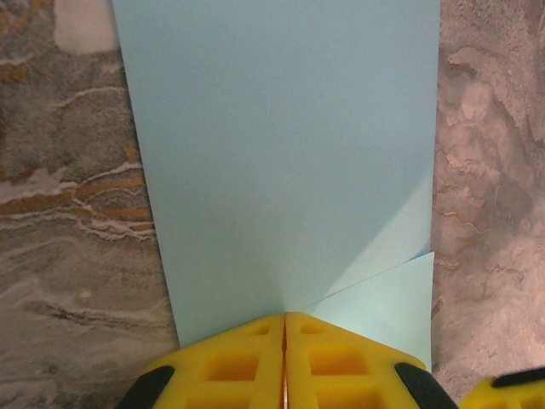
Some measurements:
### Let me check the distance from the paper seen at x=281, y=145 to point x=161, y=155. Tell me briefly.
1.2 inches or so.

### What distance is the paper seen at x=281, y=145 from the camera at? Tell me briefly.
The depth is 3.3 inches.

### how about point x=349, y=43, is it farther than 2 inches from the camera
Yes

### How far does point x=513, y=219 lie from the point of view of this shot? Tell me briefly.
Somewhere near 7.1 inches.

